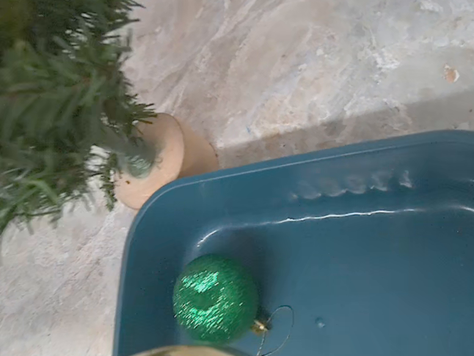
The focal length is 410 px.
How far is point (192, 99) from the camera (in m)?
0.386
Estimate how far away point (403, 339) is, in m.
0.240
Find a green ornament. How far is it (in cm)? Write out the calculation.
Location: (215, 293)
Edges: (173, 292), (257, 306)
Size in pixels = sqrt((257 - 173)^2 + (306 - 292)^2) = 85 px
Actual size: about 5.7 cm
Distance = focal length * actual size / size in pixels = 410 * 5.7 / 85 = 27.5 cm
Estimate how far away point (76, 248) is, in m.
0.438
